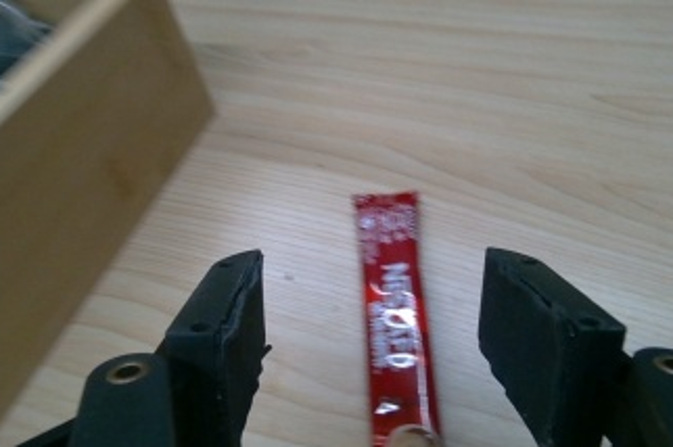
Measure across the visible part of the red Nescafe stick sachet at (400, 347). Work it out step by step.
Physical size ≈ 2.0 cm
Edges: (369, 351), (429, 345)
Size in the image = √((429 − 369)² + (351 − 345)²) = 60 px
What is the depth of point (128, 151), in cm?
19.0
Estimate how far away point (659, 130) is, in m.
0.198
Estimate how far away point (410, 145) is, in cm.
21.2
